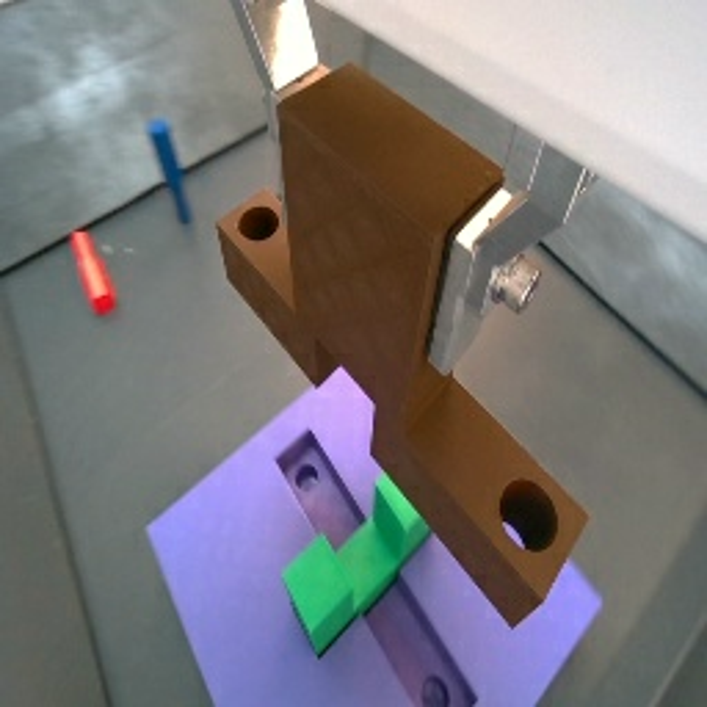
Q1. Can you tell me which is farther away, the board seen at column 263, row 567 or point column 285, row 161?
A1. the board seen at column 263, row 567

